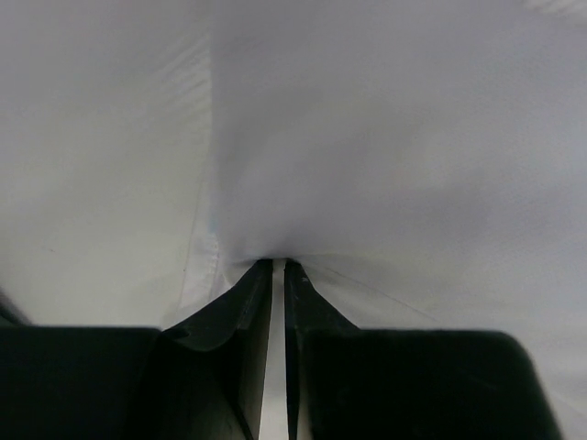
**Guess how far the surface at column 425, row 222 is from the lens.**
13.0 cm.

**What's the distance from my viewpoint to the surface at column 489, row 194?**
12.1 cm.

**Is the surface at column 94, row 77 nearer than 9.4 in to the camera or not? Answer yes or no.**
Yes.

